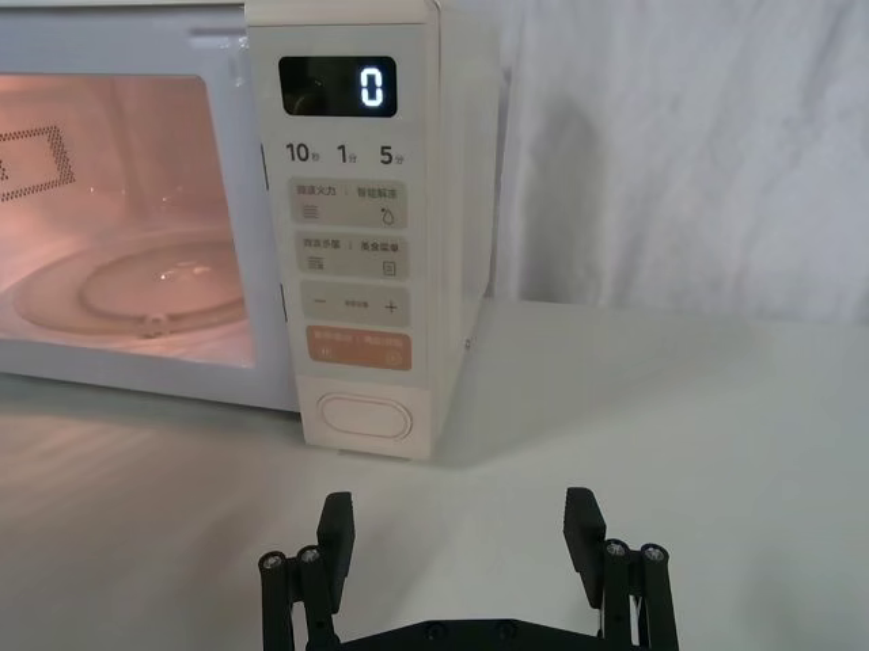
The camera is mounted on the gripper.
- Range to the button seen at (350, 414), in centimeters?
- 31.7 centimeters
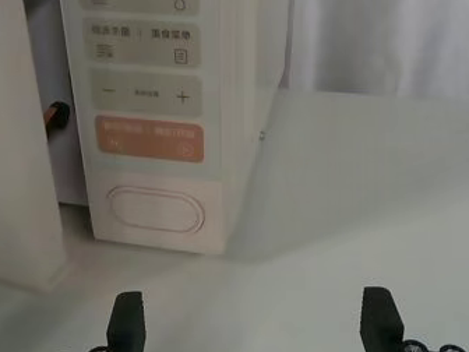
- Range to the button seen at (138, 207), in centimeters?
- 31.6 centimeters
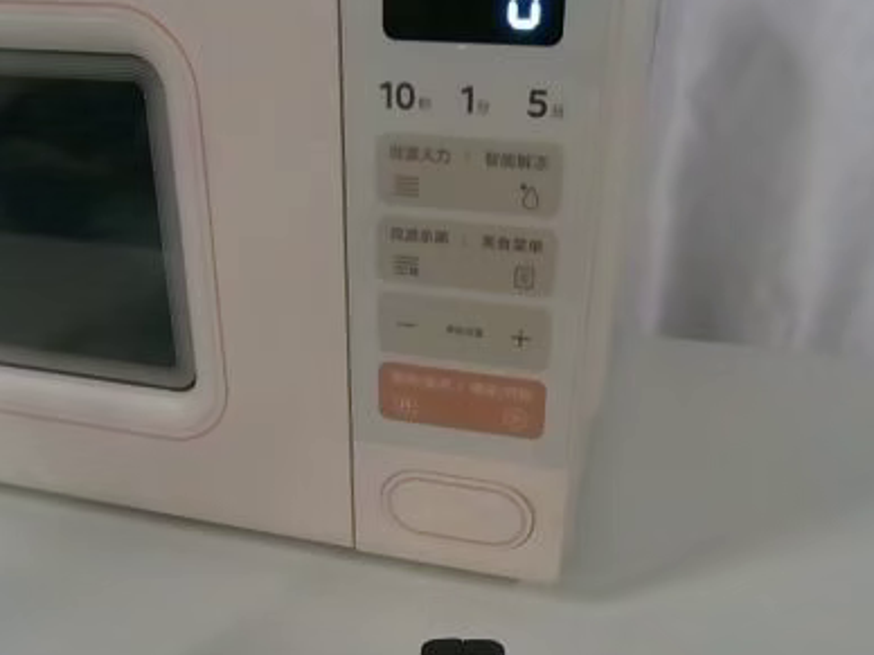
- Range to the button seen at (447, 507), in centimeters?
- 33.3 centimeters
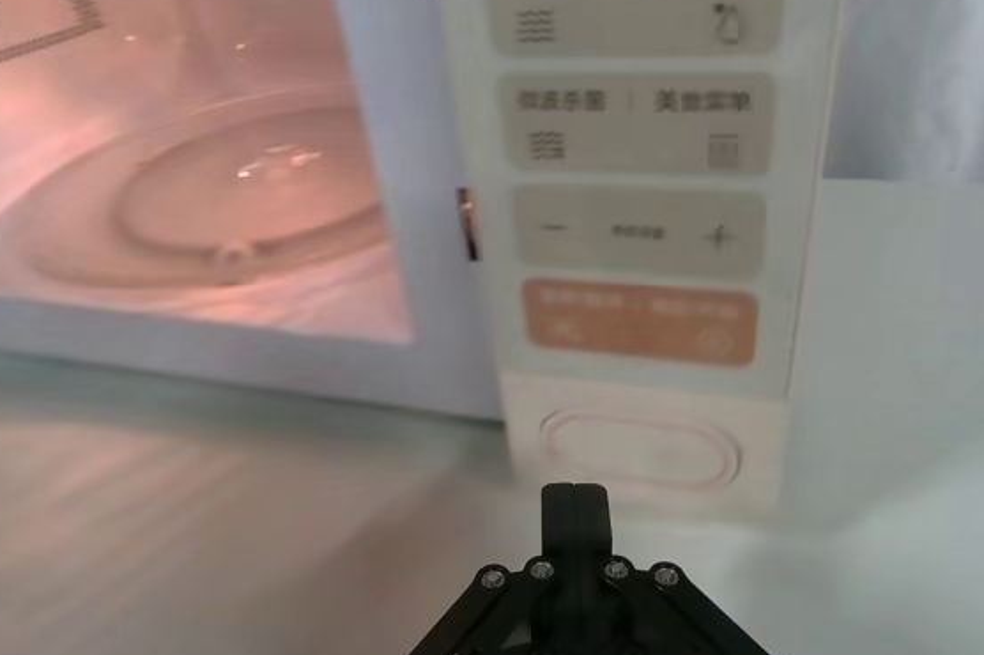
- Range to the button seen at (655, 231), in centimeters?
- 16.3 centimeters
